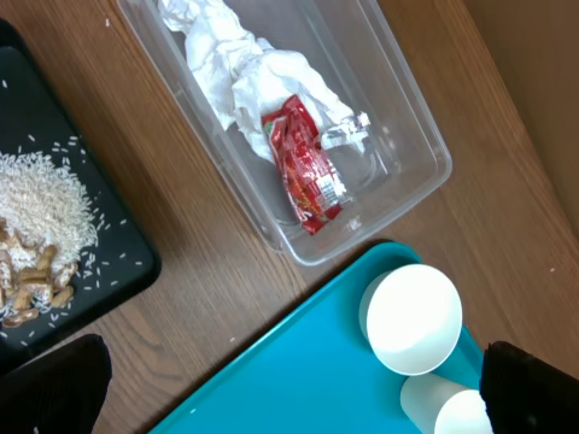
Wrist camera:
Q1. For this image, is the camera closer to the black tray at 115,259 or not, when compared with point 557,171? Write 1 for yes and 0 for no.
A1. 1

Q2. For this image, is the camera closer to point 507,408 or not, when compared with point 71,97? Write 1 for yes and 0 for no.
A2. 1

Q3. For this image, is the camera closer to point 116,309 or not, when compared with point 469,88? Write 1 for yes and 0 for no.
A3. 1

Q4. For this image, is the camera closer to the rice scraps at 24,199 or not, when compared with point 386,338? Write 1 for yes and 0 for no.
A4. 1

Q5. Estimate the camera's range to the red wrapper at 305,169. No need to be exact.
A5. 16 in

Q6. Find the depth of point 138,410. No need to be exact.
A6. 15 in

